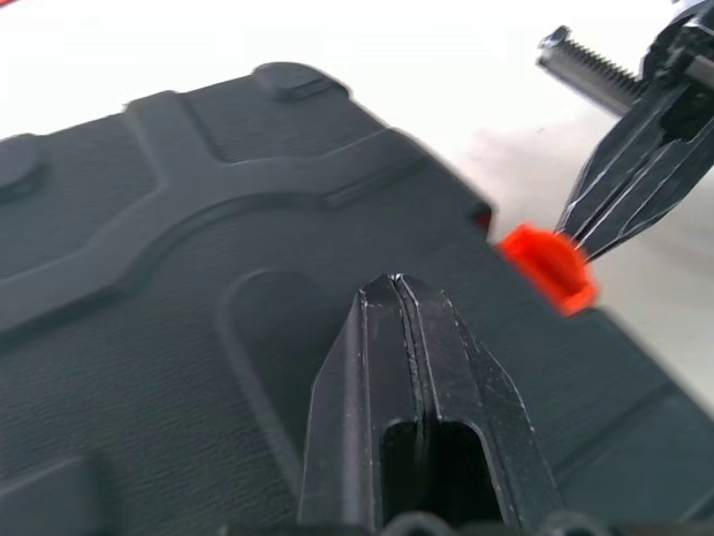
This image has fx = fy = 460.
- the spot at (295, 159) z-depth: 0.134 meters.
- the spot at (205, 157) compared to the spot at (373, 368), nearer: The spot at (373, 368).
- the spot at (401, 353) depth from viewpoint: 0.066 meters.
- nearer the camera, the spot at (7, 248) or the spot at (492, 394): The spot at (492, 394).
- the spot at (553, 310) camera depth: 0.109 meters.
